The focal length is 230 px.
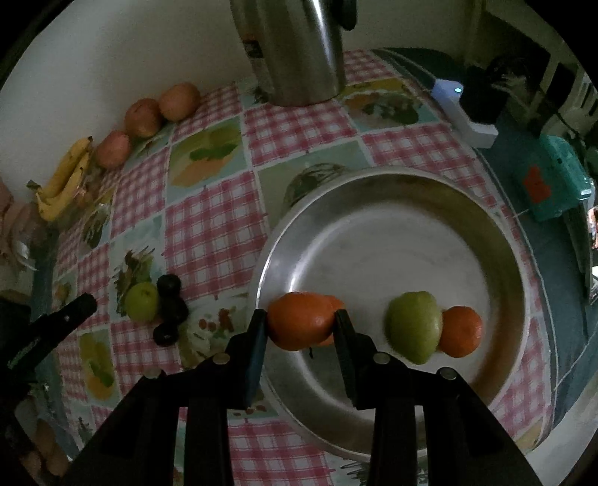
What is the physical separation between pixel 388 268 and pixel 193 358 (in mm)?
198

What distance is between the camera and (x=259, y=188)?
0.228 meters

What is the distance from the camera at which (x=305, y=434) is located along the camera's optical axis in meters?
0.126

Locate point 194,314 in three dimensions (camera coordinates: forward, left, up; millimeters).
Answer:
(203, 101, -56)

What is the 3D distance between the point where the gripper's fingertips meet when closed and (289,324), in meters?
0.022

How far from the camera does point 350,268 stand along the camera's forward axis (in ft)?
0.615

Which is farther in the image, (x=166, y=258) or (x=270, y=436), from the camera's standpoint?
(x=166, y=258)

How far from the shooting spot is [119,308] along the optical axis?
225 millimetres

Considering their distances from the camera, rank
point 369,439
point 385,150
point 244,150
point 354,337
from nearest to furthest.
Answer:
point 354,337 → point 369,439 → point 385,150 → point 244,150

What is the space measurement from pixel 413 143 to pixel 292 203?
0.505ft

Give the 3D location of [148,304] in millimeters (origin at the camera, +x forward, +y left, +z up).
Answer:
(185, 145, -46)

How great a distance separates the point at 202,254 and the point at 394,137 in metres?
0.243

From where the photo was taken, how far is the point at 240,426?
0.163m

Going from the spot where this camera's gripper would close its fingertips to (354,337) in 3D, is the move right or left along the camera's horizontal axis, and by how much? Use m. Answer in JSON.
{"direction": "right", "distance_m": 0.023}

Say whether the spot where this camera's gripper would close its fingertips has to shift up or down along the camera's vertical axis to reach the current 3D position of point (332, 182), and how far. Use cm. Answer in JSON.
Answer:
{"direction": "up", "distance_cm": 9.6}

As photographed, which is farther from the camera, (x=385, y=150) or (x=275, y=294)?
(x=385, y=150)

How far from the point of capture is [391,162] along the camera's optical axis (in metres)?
0.209

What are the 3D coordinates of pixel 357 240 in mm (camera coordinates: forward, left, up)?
(192, -51, 14)

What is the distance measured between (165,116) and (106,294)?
0.300m

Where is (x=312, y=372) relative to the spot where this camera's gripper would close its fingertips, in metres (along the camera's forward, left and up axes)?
(0.038, -0.010, -0.056)

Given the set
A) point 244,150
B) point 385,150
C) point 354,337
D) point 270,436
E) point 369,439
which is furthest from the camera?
point 244,150

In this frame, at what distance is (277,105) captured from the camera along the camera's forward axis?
0.268 m

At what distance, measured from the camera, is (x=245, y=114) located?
0.896ft

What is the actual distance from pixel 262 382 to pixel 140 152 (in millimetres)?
414

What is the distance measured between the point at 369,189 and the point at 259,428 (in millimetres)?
230

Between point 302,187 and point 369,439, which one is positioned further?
point 302,187

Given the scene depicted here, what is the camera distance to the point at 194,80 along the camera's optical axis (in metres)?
0.294
